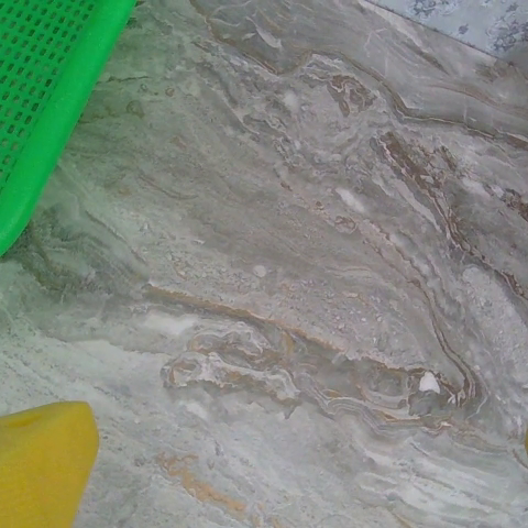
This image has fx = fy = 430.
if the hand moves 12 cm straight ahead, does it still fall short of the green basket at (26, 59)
Yes

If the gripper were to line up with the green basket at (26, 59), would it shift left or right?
Left

